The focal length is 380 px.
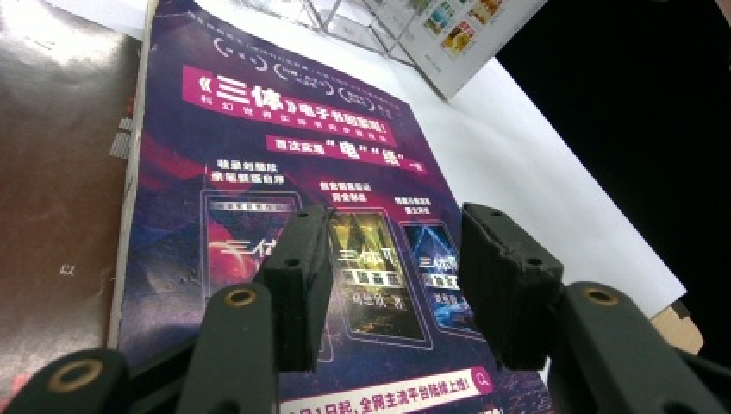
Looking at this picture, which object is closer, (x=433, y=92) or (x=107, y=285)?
(x=107, y=285)

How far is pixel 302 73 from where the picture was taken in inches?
8.84

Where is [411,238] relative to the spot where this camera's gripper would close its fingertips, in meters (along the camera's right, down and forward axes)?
(0.013, 0.008, 0.070)

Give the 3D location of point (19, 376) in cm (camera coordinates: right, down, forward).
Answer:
(-8.3, 4.1, 9.0)

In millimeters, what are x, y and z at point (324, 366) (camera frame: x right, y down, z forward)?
(-13, 52, 121)

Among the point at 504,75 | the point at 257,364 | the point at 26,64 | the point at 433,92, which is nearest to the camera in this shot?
the point at 257,364

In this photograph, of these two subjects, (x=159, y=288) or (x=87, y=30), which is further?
(x=87, y=30)

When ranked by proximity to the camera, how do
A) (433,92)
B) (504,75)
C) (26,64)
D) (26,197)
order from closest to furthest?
(26,197) → (26,64) → (433,92) → (504,75)

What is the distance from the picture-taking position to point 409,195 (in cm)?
20.6

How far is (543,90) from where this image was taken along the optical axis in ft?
2.200

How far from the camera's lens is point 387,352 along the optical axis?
5.38 inches

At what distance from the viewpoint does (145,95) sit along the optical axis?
13.6 centimetres

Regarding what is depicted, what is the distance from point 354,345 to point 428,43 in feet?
1.132

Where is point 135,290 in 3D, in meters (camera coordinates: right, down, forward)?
(-0.062, 0.022, 0.100)

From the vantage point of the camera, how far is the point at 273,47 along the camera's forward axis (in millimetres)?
224

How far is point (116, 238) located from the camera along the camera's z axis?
0.388ft

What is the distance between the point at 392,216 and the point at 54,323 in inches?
5.21

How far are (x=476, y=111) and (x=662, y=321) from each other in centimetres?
30.0

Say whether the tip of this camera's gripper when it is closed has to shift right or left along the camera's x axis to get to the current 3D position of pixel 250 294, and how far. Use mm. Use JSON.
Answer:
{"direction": "left", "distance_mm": 31}

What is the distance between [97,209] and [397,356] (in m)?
0.113

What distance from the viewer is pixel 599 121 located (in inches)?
23.85

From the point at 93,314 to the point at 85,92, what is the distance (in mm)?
87

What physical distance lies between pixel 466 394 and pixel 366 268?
0.063m

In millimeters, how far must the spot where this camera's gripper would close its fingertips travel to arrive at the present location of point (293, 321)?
49

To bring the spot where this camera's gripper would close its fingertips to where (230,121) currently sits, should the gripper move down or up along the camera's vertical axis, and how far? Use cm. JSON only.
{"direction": "up", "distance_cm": 4.4}

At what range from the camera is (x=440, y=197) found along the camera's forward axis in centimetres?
22.6
